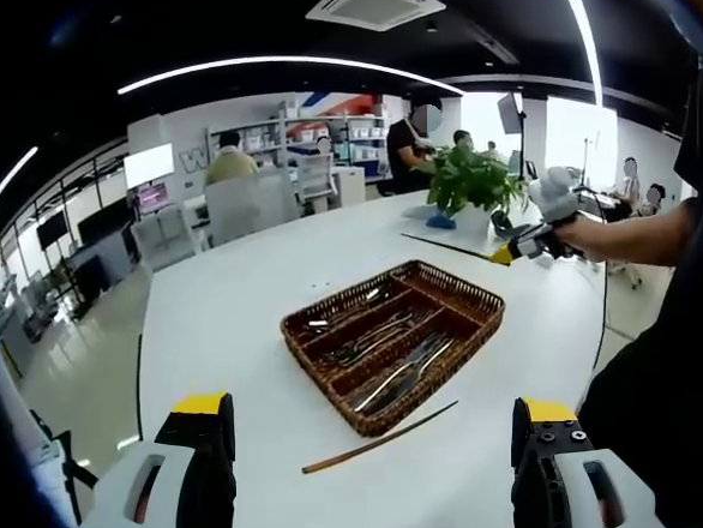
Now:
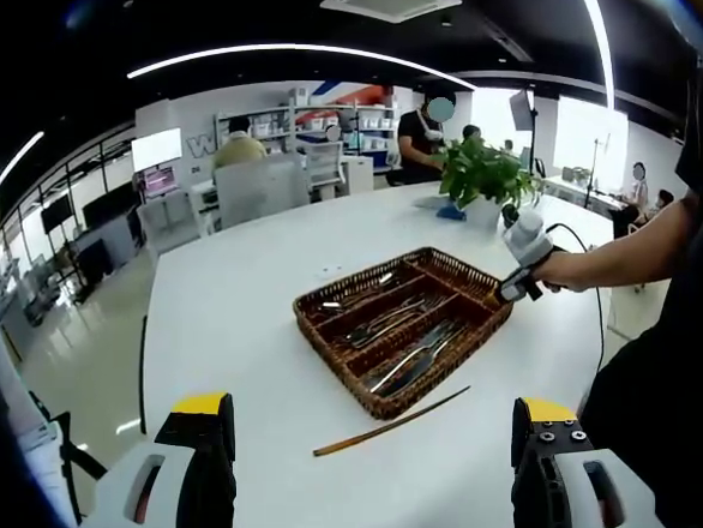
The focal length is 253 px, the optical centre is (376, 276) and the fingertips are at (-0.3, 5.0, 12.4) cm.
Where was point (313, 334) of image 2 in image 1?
[299, 353]
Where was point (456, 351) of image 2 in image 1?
[442, 366]
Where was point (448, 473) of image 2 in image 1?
[436, 487]
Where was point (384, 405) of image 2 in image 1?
[368, 423]
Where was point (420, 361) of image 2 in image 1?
[406, 378]
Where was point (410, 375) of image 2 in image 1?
[397, 391]
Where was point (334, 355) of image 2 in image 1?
[319, 375]
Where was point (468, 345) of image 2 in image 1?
[455, 359]
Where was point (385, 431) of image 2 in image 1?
[373, 448]
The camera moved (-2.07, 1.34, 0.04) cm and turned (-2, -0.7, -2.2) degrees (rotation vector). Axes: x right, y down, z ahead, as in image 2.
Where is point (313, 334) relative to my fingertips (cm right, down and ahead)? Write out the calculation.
In image 1: (299, 353)
Lens distortion: too large to triangulate
Depth by eye: about 35.6 cm
Right of the camera: about -9.2 cm
Down from the camera: about 8.4 cm
From the fingertips = (right, down, depth) - fingertips = (-9.2, 8.4, 35.6) - (-0.3, 5.0, 12.4) = (-8.9, 3.4, 23.2) cm
If I closed now, would that point be between the fingertips? no
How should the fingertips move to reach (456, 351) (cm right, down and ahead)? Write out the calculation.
In image 1: (442, 366)
Lens distortion: too large to triangulate
Depth by eye: about 32.5 cm
Right of the camera: about 10.9 cm
Down from the camera: about 10.2 cm
From the fingertips = (right, down, depth) - fingertips = (10.9, 10.2, 32.5) - (-0.3, 5.0, 12.4) = (11.2, 5.2, 20.1) cm
If I closed now, would that point be between the fingertips? no
